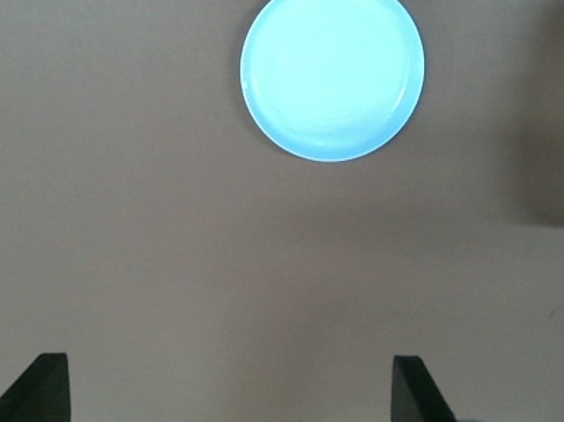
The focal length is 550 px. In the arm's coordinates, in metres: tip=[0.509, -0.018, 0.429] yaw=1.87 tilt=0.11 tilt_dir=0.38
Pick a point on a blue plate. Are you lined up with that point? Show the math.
Blue plate: pixel (334, 47)
Spot straight below the gripper: (251, 158)
Gap right in the image: about 0.087 m
Gap up in the image: about 0.116 m
Image right, in the arm's axes = (cos(yaw), sin(yaw)) = (cos(1.87), sin(1.87)) = (-0.295, 0.956)
Image up, in the arm's axes = (-sin(yaw), cos(yaw)) = (-0.956, -0.295)
Move = gap right * image right + gap up * image up = 0.087 * (-0.295, 0.956) + 0.116 * (-0.956, -0.295) = (-0.137, 0.049) m
New position = tip + move = (0.509, -0.018) + (-0.137, 0.049) = (0.372, 0.031) m
Distance to move = sqrt((-0.137)^2 + 0.049^2) = 0.145 m
Lined up (within 0.02 m)? 0.145 >= 0.02, so no
